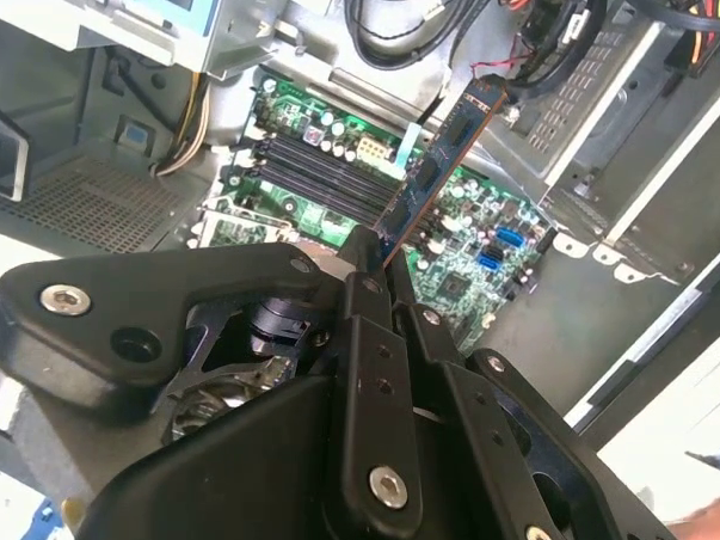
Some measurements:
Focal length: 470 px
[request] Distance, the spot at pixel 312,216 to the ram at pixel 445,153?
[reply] 23.1 cm
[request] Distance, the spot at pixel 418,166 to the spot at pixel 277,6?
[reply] 18.6 cm
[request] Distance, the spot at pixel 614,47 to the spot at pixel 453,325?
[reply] 24.7 cm
